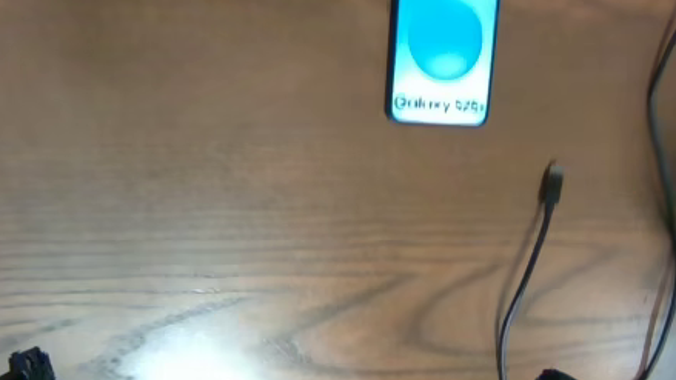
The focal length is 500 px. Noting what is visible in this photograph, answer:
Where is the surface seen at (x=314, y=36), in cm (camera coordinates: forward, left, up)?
(31.3, 1.5, 9.4)

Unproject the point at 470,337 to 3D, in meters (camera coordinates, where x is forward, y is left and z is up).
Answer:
(0.384, -0.100, -0.113)

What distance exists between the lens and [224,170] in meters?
0.30

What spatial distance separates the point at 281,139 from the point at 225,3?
84 millimetres

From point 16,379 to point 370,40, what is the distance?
0.946 ft

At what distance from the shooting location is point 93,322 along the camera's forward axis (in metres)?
0.28

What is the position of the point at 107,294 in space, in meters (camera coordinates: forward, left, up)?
(0.279, 0.136, -0.061)

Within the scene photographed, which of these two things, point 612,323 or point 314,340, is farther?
point 612,323

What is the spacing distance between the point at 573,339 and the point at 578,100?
19.4 centimetres

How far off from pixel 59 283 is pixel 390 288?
21.3 centimetres

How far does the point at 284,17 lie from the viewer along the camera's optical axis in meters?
0.30

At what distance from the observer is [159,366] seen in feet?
0.97

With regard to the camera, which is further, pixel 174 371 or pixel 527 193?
pixel 527 193

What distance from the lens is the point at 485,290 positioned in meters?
0.39

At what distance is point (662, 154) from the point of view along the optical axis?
0.44m

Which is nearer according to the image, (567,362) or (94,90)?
(94,90)

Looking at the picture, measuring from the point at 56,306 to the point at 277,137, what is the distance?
0.538 feet

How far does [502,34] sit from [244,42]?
183 millimetres

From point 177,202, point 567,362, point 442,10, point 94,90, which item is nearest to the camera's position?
point 94,90

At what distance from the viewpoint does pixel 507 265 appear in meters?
0.39

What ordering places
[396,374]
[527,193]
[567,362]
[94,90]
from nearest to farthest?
1. [94,90]
2. [396,374]
3. [527,193]
4. [567,362]

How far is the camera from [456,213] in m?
0.37

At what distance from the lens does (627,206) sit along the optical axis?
0.43 meters
